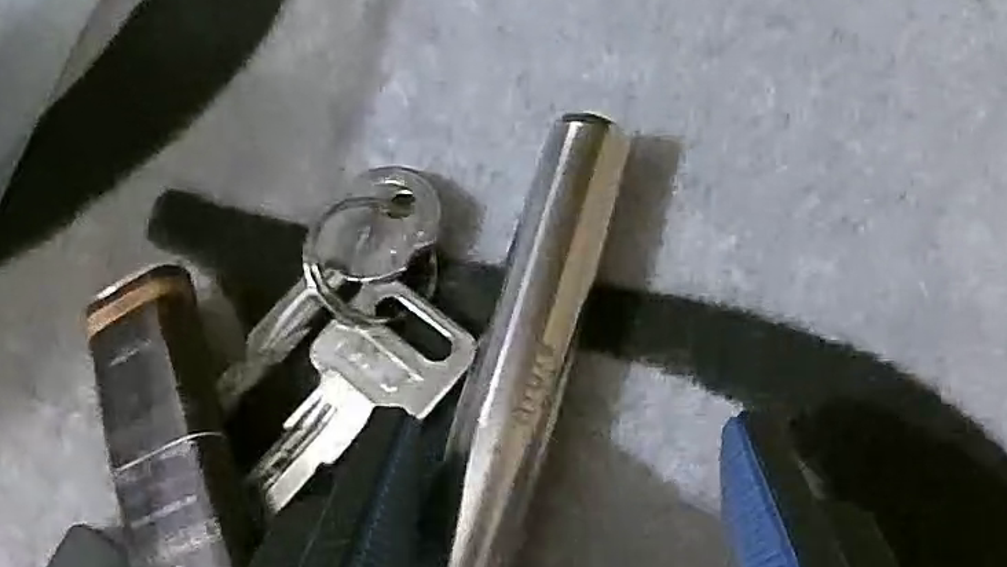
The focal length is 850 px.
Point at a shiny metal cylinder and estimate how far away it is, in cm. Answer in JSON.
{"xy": [533, 376], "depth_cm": 12.8}
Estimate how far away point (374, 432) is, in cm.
10.6
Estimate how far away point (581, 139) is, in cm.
14.7
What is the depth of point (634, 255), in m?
0.151
